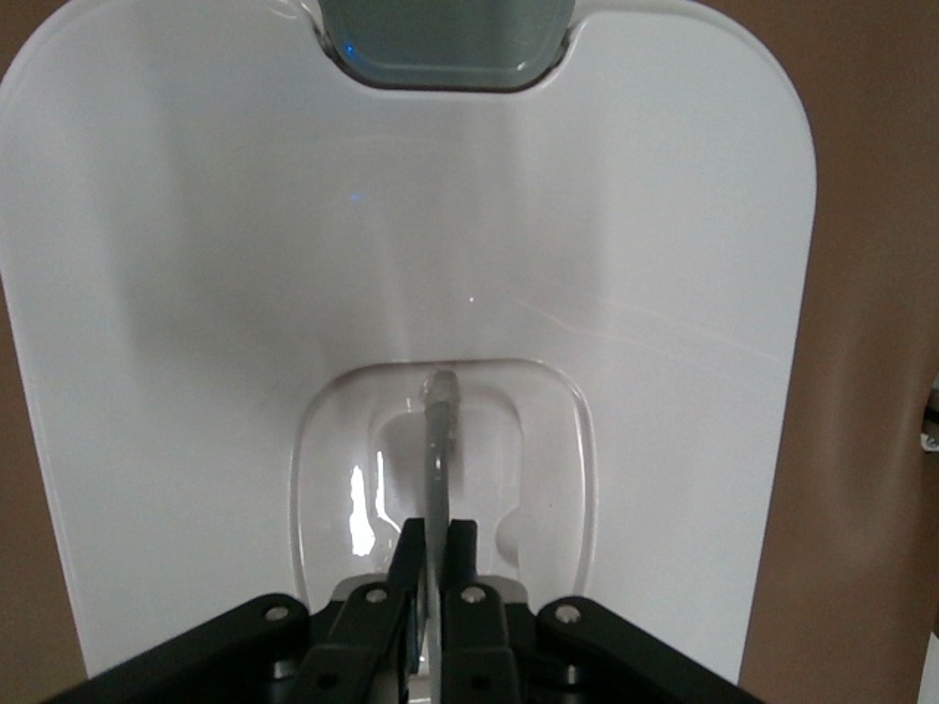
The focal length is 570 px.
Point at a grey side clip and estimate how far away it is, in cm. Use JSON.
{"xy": [445, 38], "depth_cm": 12.5}
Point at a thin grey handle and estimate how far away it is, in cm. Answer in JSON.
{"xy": [437, 442], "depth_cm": 14.1}
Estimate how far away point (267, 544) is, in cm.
16.5
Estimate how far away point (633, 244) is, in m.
0.15
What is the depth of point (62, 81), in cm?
12.6
